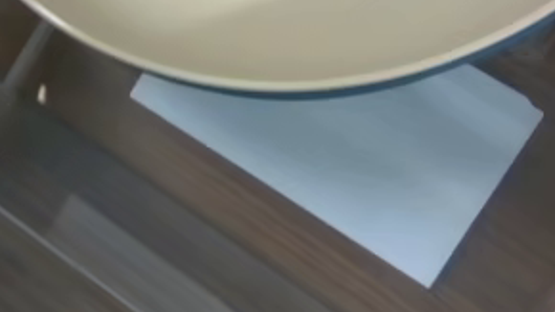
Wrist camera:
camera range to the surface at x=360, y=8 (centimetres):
17.5
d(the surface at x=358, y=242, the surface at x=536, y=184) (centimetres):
6.2
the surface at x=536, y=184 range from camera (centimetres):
22.0
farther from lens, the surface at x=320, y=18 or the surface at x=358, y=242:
surface at x=358, y=242
